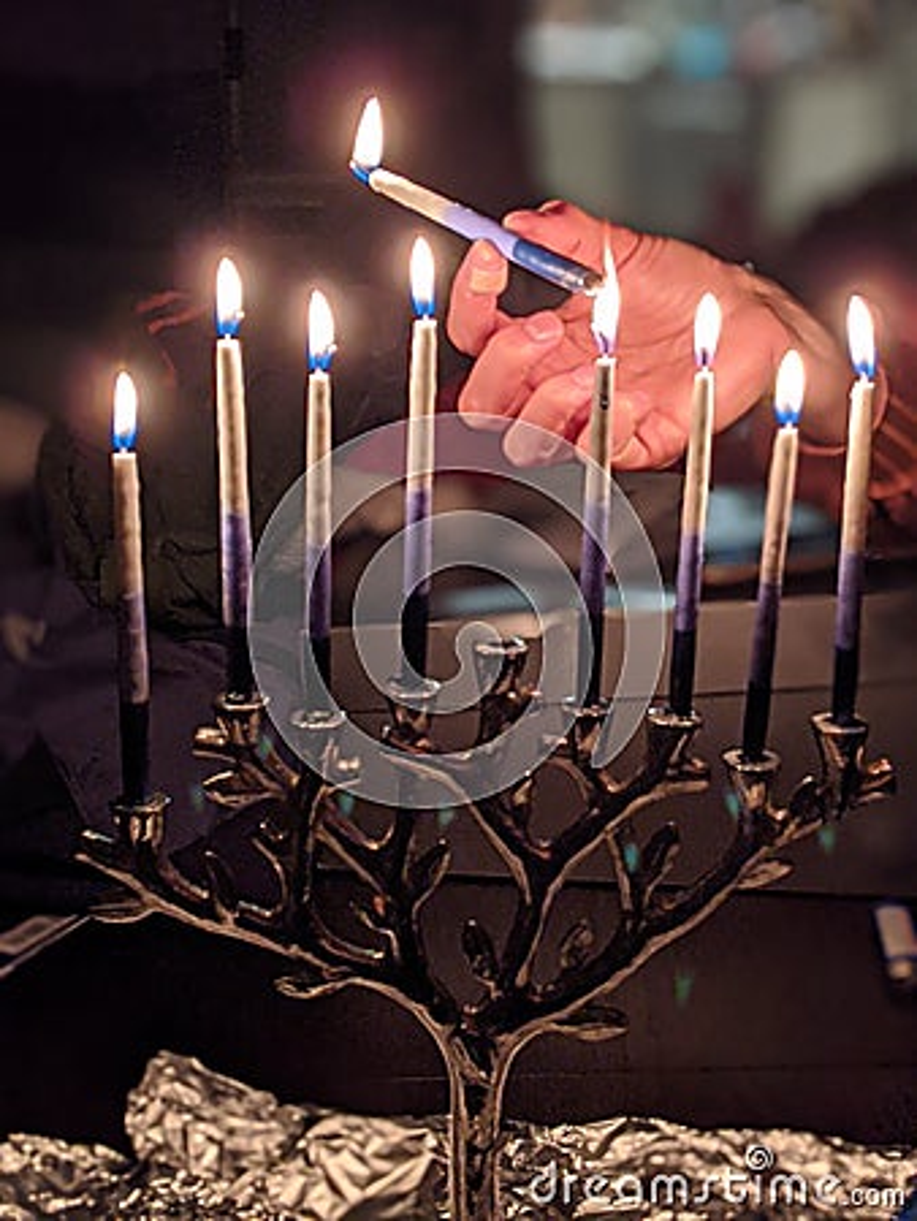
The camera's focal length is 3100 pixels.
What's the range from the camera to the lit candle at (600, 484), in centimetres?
70.0cm
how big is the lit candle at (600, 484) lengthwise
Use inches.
4.0in
